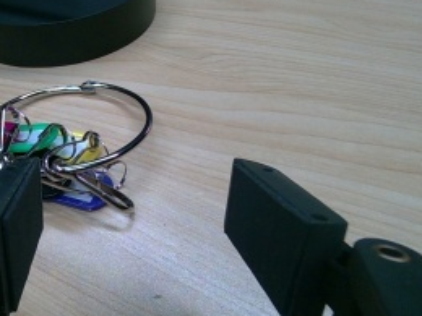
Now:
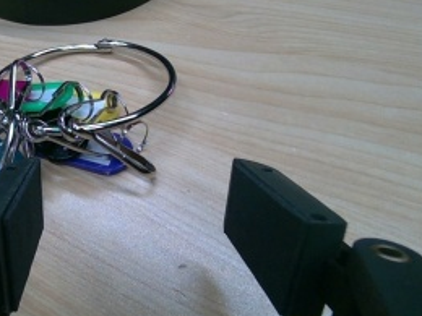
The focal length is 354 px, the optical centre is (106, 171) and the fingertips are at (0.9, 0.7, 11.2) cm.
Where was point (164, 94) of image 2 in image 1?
[143, 132]
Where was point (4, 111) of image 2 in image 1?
out of view
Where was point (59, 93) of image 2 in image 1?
[44, 135]
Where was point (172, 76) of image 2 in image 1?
[149, 115]
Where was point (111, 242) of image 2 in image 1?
[92, 274]
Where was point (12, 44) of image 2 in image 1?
[3, 86]
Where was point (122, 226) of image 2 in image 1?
[102, 259]
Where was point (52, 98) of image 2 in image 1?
[38, 139]
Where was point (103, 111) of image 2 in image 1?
[85, 150]
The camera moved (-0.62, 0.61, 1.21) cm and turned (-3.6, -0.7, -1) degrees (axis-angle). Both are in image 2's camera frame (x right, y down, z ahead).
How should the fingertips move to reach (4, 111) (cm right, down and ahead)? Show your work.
In image 1: out of view, so can't triangulate
Estimated depth ~ 14.9 cm
Right of the camera = (x - centre x) * depth / focal length = (4 - 106) * 14.9 / 354 = -4.3 cm
Down from the camera = (y - centre y) * depth / focal length = (111 - 171) * 14.9 / 354 = -2.5 cm
From the fingertips = (right, down, depth) - fingertips = (-4.3, -2.5, 14.9) - (0.9, 0.7, 11.2) = (-5.2, -3.2, 3.7) cm
Between the fingers? no
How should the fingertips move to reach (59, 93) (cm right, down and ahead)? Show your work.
In image 1: (44, 135)
Lens distortion: small
Corrected for the turn = (44, 135) rotated by (3.6, 0.7, 1) degrees = (49, 111)
Shift in y = 111 - 93 = 18 px
Pixels from centre = 111 - 171 = -60 px
Depth = (focal length * move down - pixels from centre * move ahead) / shift = (354 * 0.61 - (-60) * 1.21) / 18 = (215.94 - (-72.6)) / 18 = 288.54 / 18 = 16.0 cm
Right of the camera = (x - centre x) * depth / focal length = (59 - 106) * 16.0 / 354 = -2.1 cm
Down from the camera = (y - centre y) * depth / focal length = (93 - 171) * 16.0 / 354 = -3.5 cm
From the fingertips = (right, down, depth) - fingertips = (-2.1, -3.5, 16.0) - (0.9, 0.7, 11.2) = (-3.0, -4.2, 4.8) cm
Between the fingers? no
